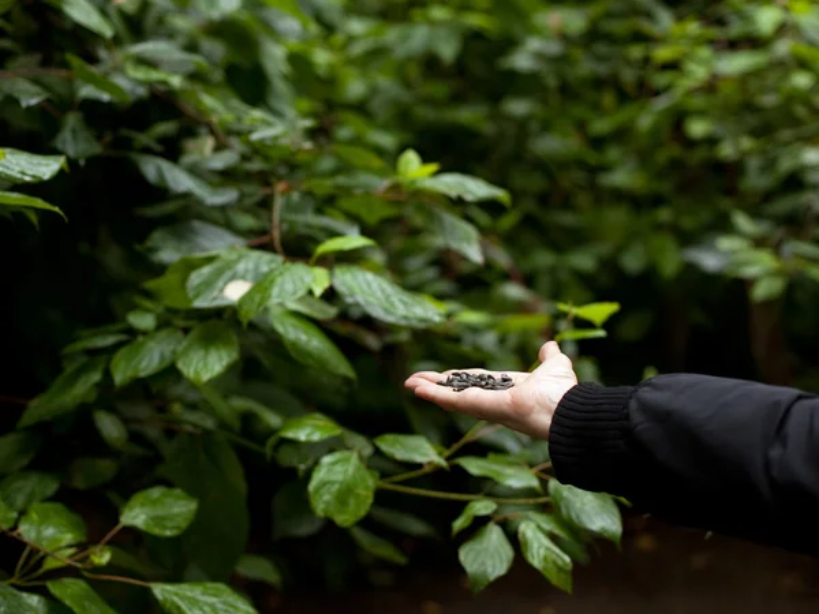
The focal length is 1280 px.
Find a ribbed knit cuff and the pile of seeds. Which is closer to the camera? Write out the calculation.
Ribbed knit cuff: pixel (593, 438), depth ≈ 104.0 cm
Pile of seeds: pixel (477, 381), depth ≈ 116.6 cm
Comparison: 104.0 < 116.6
Answer: ribbed knit cuff
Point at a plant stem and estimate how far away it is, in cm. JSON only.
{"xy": [462, 495], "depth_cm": 128.6}
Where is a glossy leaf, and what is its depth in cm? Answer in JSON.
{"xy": [384, 298], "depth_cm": 125.8}
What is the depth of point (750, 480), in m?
0.966
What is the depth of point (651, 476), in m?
1.011
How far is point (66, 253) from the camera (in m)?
1.492
